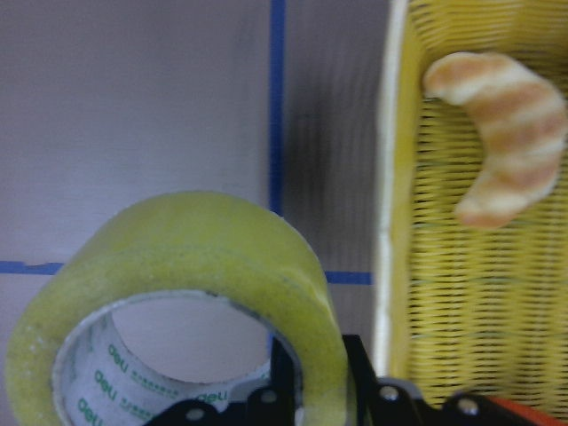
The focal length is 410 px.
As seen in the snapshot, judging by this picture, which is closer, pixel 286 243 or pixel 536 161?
pixel 286 243

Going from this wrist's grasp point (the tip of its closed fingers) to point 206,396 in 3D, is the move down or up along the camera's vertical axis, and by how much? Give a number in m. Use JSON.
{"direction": "down", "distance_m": 0.024}

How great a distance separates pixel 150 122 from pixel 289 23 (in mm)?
116

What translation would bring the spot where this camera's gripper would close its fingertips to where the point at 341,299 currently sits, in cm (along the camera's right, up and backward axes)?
(3.1, -0.8, -15.6)

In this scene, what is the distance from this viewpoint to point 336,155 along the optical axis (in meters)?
0.290

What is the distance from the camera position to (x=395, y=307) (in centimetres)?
26.4

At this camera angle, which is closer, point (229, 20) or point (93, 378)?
point (93, 378)

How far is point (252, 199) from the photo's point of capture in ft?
0.978

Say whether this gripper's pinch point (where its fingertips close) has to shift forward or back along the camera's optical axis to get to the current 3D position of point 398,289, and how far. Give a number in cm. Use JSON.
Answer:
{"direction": "forward", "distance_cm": 11.3}

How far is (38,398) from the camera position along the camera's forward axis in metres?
0.120

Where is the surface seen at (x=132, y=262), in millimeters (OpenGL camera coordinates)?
(-40, -13, -108)

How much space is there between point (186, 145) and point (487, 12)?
0.658 feet

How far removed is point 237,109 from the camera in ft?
0.929

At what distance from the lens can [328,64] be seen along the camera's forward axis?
276 mm

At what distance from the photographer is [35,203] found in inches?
11.86

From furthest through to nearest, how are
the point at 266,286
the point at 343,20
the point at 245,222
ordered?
the point at 343,20 > the point at 245,222 > the point at 266,286

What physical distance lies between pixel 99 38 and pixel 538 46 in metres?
0.282

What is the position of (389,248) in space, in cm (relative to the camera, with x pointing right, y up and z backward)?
(5.9, -2.0, -23.5)

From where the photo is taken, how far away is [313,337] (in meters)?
0.122

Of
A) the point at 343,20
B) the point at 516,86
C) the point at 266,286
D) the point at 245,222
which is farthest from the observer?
the point at 343,20

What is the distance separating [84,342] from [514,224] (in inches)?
11.10

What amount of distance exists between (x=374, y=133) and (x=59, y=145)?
22.1 cm

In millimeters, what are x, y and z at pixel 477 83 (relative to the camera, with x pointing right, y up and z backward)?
(111, 76, -239)

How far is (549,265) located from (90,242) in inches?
12.18

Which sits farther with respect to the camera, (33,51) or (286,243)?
(33,51)

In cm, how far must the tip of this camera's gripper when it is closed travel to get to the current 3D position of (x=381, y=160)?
11.7

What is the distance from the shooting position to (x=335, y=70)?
0.907ft
